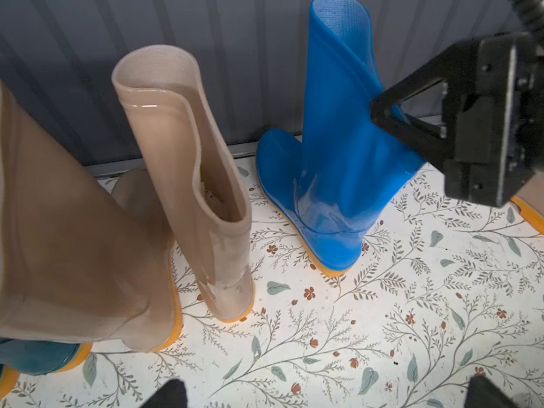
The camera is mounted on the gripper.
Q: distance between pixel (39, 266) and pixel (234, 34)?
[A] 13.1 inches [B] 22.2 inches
A
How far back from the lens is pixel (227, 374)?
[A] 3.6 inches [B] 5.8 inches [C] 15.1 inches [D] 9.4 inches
C
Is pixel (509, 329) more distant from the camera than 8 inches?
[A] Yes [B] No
A
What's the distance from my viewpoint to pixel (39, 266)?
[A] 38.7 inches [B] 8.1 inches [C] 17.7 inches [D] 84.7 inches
B
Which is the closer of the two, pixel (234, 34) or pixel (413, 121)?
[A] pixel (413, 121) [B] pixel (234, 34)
A
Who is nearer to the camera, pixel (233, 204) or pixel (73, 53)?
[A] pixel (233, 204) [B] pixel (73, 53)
A
